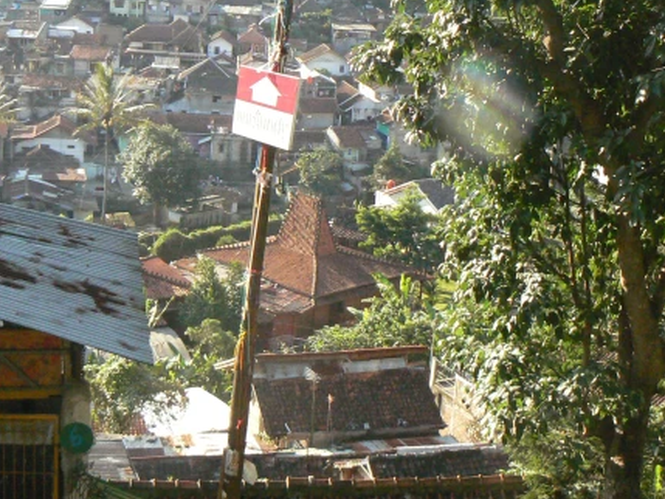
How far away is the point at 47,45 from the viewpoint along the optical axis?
48.8 m

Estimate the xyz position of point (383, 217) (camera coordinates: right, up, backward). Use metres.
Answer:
(1.41, 0.89, -30.87)

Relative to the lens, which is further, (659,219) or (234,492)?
(659,219)

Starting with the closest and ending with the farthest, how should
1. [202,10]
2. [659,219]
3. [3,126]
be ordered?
[659,219] < [3,126] < [202,10]

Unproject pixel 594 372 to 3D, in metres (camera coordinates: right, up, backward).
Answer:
(1.81, -0.85, -7.85)

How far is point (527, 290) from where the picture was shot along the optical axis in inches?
313

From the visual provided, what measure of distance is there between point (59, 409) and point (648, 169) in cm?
403

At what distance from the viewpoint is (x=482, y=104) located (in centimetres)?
766

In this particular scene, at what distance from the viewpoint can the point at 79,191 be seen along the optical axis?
3722cm

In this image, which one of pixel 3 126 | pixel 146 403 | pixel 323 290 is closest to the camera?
pixel 146 403

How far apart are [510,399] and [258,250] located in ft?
9.14

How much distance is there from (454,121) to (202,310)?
19.1m

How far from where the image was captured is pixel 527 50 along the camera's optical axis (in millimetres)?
7525

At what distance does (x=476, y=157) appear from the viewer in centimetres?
794

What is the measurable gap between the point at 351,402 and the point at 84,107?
2734 cm

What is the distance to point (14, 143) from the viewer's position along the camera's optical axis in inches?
1560

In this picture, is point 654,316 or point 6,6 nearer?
point 654,316

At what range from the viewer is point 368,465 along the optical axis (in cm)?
1100

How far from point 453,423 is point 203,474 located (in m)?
9.04

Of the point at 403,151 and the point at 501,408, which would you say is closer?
the point at 501,408

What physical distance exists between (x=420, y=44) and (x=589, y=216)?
6.53 feet

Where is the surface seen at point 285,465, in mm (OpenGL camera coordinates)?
(-471, -2163, -11210)

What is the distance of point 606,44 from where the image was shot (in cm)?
781
